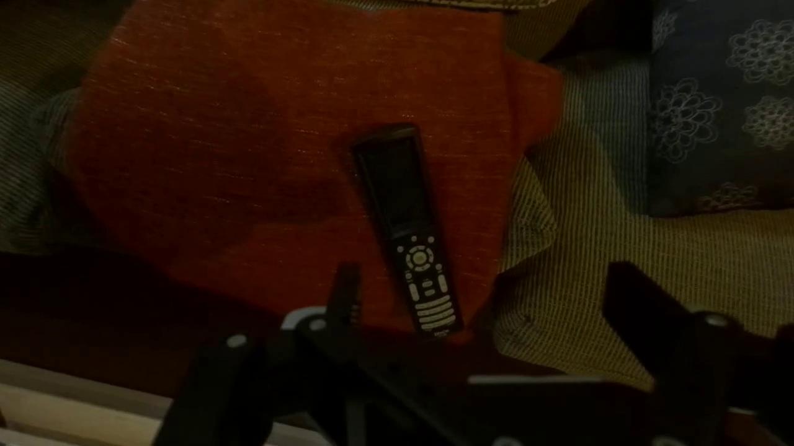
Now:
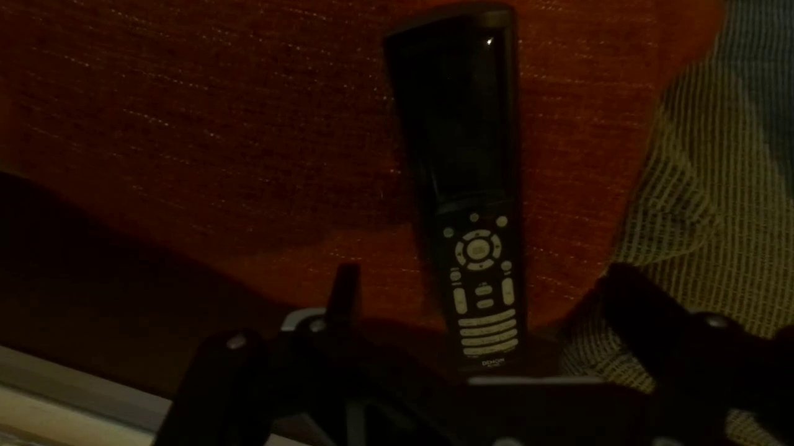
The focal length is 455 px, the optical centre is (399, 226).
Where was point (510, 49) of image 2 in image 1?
[418, 144]
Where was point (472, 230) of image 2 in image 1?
[414, 246]
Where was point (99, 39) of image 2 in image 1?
[186, 156]
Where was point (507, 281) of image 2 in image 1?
[441, 276]
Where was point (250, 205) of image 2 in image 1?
[279, 246]
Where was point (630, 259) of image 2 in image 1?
[514, 256]
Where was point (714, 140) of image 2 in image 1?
[580, 177]
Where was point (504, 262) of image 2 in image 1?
[436, 265]
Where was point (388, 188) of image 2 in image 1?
[363, 227]
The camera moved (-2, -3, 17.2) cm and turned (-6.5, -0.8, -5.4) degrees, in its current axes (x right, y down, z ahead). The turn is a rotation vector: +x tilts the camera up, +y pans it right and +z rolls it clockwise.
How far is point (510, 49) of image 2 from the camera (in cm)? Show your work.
In image 1: (418, 144)
Lens distortion: small
Corrected for the turn = (418, 144) rotated by (6.5, 0.8, 5.4) degrees = (435, 92)
Shift in x = 435 − 510 = -75 px
Pixels from centre = 435 − 399 = 36 px
Depth = (focal length × move right − pixels from centre × move ahead) / shift = (455 × (-2) − 36 × 17.2) / (-75) = (-910 − 619.2) / (-75) = -1529.2 / (-75) = 20.4 cm
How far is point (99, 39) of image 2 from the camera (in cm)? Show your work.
In image 1: (186, 156)
Lens distortion: small
Corrected for the turn = (186, 156) rotated by (6.5, 0.8, 5.4) degrees = (198, 83)
Shift in x = 198 − 99 = 99 px
Pixels from centre = 198 − 399 = -201 px
Depth = (focal length × move right − pixels from centre × move ahead) / shift = (455 × (-2) − (-201) × 17.2) / 99 = (-910 − (-3457.2)) / 99 = 2547.2 / 99 = 25.7 cm
